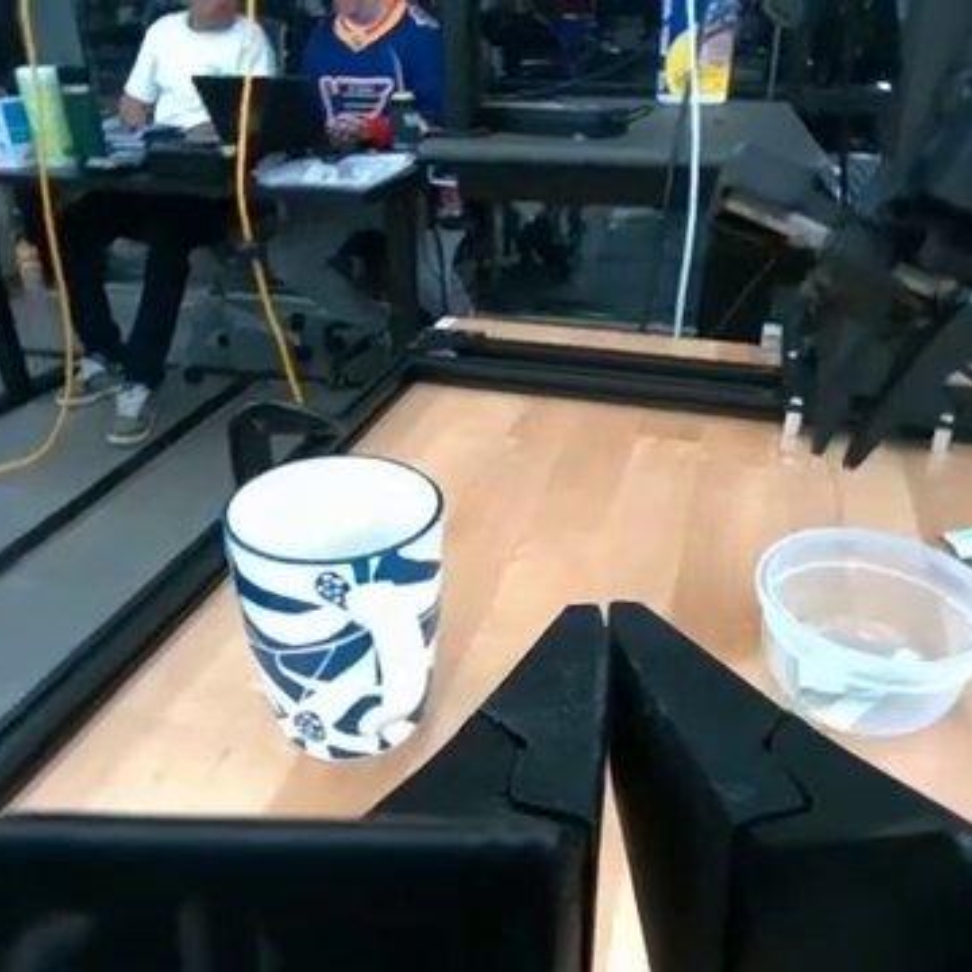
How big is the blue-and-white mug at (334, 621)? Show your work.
Actual size ≈ 12.7 cm
Endpoints: (334, 457), (334, 760)
Apparent size = 760 - 457 = 303 px
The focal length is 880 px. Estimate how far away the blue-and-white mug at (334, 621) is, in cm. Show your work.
Depth = focal length × actual size / apparent size = 880 × 12.7 / 303 = 36.9 cm
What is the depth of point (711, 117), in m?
1.151
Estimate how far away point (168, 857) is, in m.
0.036
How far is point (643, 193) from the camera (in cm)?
99.2
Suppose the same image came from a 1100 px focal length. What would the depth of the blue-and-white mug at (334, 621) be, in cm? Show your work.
Depth = focal length × actual size / apparent size = 1100 × 12.7 / 303 = 46.1 cm
